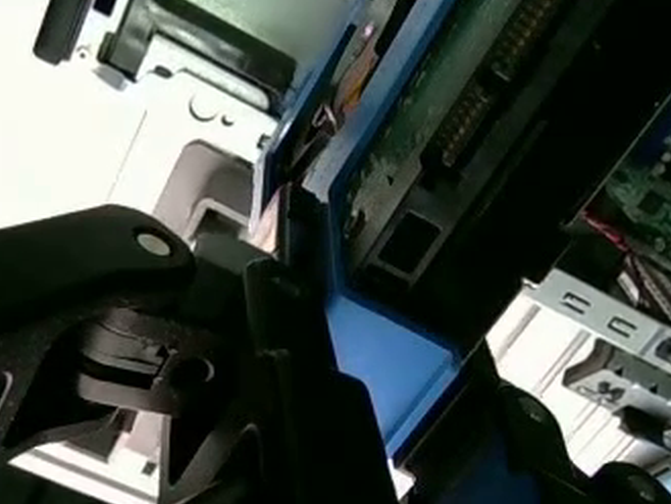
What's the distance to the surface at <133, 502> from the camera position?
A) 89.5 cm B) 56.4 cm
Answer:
B) 56.4 cm
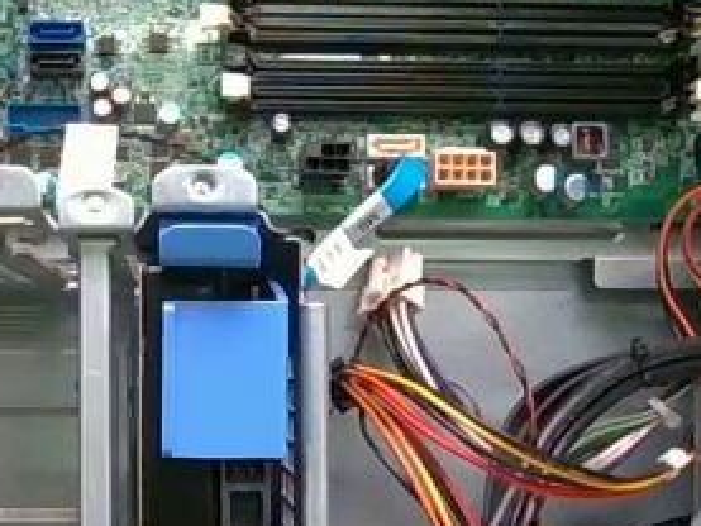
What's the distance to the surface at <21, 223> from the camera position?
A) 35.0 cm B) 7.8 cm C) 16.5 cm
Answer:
C) 16.5 cm
